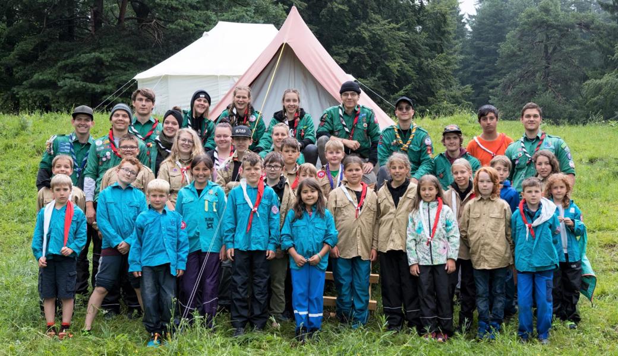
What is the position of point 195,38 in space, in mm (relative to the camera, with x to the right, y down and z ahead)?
(-3681, -4527, 17562)

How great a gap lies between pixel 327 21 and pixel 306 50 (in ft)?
47.5

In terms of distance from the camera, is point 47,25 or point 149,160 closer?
point 149,160

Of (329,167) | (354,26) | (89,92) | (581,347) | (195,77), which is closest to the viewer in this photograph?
(581,347)

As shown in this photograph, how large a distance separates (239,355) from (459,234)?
5.70 feet

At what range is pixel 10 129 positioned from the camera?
923cm

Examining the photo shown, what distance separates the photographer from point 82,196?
4.32m

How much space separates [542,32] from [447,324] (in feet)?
92.1

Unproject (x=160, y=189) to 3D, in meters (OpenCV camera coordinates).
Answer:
(-1.03, 0.08, 3.77)

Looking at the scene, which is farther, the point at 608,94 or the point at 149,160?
the point at 608,94

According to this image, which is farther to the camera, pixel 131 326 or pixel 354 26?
pixel 354 26

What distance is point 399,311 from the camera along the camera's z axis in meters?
4.03

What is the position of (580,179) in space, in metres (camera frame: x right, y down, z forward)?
(4.16, 0.02, 8.33)

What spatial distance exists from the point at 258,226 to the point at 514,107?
25.7 metres

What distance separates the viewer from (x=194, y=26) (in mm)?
16203

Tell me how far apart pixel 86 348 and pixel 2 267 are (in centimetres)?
229

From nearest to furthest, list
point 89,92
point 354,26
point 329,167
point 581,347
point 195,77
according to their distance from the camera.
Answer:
point 581,347 → point 329,167 → point 195,77 → point 89,92 → point 354,26

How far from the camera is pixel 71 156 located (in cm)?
439

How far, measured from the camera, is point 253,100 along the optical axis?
7066 mm

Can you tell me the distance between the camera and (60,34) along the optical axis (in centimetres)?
1809

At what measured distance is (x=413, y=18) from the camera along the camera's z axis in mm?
22203

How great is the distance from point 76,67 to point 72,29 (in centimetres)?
248

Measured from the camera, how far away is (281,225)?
410 centimetres
